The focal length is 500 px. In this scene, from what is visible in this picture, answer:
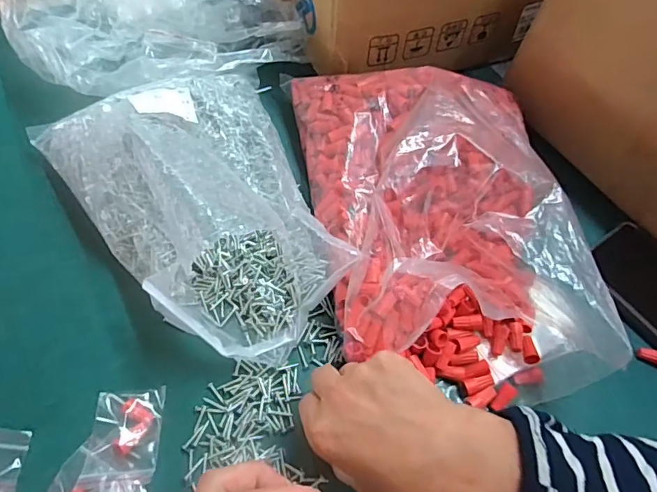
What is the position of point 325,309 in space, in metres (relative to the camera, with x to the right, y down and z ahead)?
(-0.003, 0.052, 0.404)

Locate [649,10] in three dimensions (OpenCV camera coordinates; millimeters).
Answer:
(248, -182, 383)

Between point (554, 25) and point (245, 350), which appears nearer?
point (245, 350)

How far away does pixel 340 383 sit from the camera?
0.982 ft

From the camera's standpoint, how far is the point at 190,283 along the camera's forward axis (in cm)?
39.8

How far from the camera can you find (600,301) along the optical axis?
12.98 inches

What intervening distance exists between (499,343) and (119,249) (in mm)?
311

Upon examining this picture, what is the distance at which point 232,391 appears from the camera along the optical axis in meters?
0.368

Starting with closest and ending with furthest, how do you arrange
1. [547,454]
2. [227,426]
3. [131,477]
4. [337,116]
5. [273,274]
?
[547,454] → [131,477] → [227,426] → [273,274] → [337,116]

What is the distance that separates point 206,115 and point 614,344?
351 millimetres

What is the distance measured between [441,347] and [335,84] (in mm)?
258

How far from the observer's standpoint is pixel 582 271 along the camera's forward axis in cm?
34.0

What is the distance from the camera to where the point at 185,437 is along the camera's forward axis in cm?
35.0

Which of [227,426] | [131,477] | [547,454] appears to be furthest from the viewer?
[227,426]

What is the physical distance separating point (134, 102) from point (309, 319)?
0.220m

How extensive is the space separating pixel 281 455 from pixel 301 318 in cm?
9.9

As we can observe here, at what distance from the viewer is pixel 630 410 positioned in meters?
0.374

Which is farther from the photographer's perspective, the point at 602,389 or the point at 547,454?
the point at 602,389

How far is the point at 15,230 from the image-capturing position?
435mm

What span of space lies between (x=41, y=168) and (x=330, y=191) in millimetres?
277

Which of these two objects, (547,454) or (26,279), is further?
(26,279)

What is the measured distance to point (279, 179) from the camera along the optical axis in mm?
423

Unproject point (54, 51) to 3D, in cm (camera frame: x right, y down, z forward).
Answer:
(-24.6, -17.5, 44.6)
